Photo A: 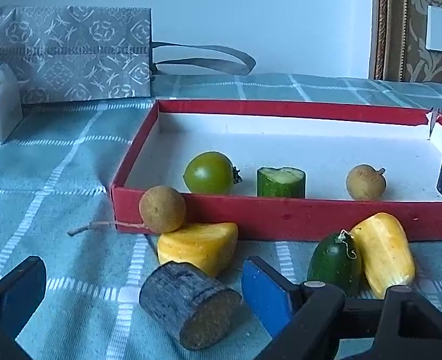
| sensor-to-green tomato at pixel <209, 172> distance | 275mm |
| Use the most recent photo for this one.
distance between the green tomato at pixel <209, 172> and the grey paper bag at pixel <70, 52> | 305mm |
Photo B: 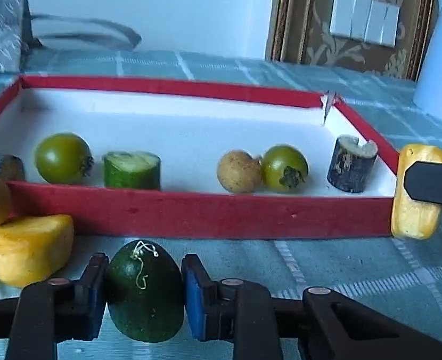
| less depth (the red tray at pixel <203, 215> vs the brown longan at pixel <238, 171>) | the red tray |
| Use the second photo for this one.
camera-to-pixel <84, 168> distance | 234mm |
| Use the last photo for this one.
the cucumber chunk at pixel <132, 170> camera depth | 206mm |
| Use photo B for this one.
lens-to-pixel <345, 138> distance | 303mm |
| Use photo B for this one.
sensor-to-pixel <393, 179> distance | 297mm |
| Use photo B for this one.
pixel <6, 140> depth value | 273mm |
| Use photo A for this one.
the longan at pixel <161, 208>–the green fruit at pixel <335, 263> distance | 97mm |
